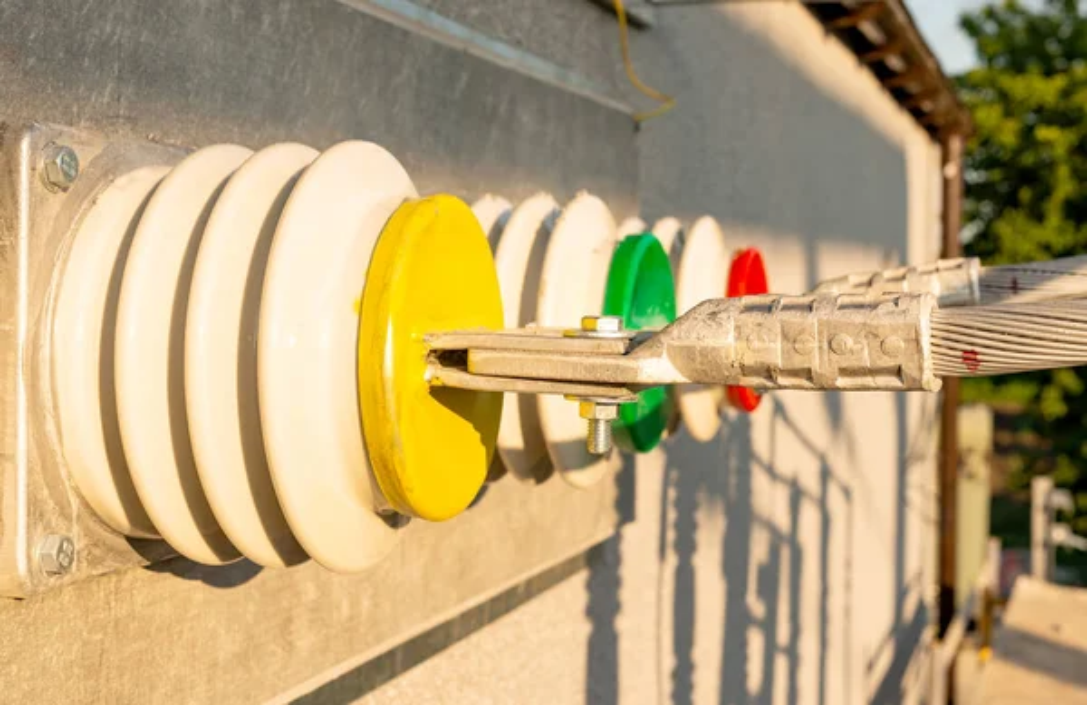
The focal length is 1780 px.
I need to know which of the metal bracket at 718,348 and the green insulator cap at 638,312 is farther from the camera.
The green insulator cap
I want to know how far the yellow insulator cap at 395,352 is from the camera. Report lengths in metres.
Roughly 0.816 metres
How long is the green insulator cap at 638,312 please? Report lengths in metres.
Roughly 0.133 metres
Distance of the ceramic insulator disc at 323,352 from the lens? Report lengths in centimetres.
Roughly 81.4 centimetres
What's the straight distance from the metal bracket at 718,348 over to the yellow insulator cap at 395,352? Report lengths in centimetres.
Roughly 14.8 centimetres
